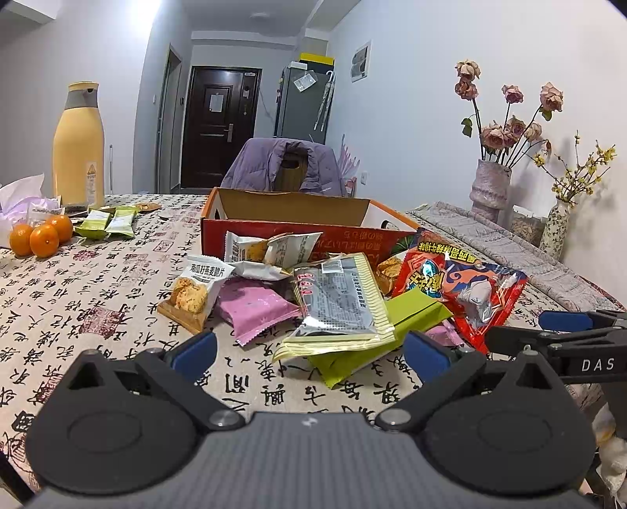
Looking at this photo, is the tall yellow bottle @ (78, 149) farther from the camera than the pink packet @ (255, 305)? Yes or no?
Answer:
yes
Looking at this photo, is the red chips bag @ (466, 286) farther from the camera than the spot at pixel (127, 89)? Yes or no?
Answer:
no
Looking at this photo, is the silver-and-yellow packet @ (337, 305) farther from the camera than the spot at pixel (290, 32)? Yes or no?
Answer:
no
